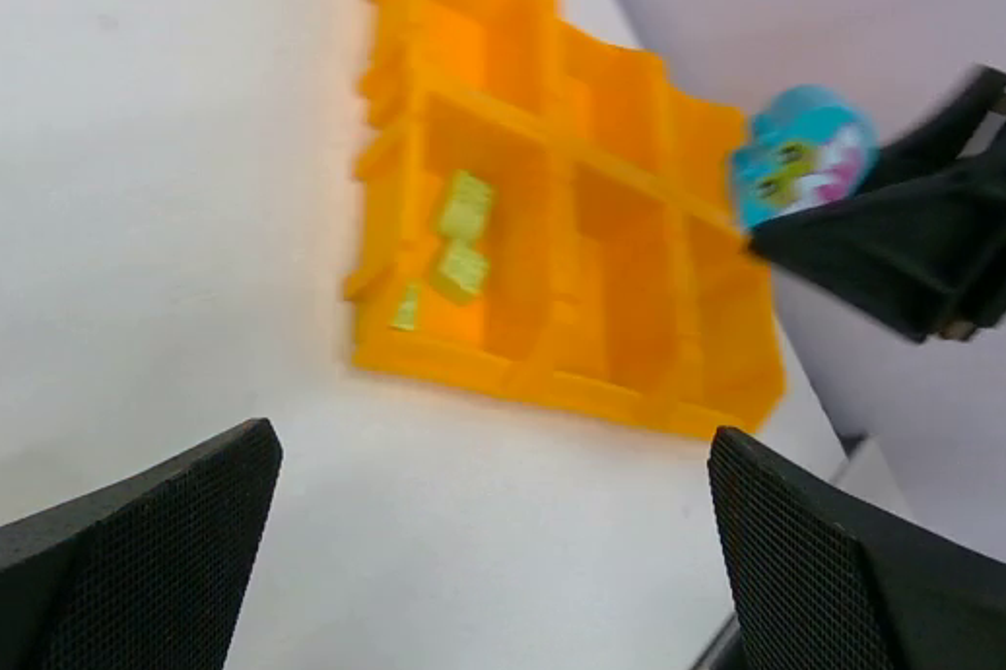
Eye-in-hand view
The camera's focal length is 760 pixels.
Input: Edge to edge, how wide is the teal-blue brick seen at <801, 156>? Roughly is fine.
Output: roughly 2 inches
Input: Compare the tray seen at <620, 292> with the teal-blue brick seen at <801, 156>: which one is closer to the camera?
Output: the teal-blue brick
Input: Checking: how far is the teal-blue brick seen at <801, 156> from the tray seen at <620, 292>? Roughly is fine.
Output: roughly 12 inches
